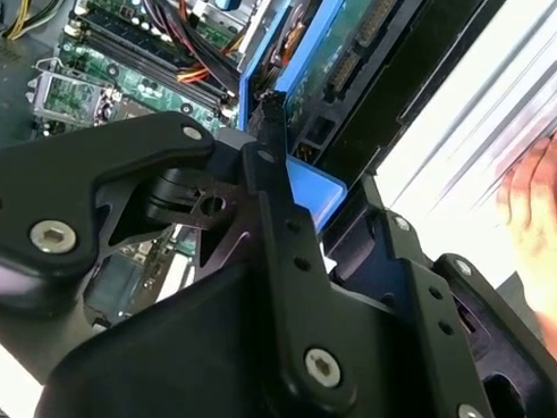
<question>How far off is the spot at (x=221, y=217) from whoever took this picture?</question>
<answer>about 11.2 cm</answer>
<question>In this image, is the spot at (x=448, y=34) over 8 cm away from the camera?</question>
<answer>yes</answer>
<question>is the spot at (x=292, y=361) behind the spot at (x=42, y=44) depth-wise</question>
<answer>no</answer>
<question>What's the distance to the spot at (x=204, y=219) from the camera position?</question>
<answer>about 11.2 cm</answer>
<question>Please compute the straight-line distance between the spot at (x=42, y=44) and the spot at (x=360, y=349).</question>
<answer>about 43.3 cm</answer>
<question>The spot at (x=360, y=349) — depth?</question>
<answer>about 8.0 cm</answer>
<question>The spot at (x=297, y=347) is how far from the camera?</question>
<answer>about 6.6 cm</answer>
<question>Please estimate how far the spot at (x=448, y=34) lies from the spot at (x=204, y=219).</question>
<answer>about 8.4 cm</answer>
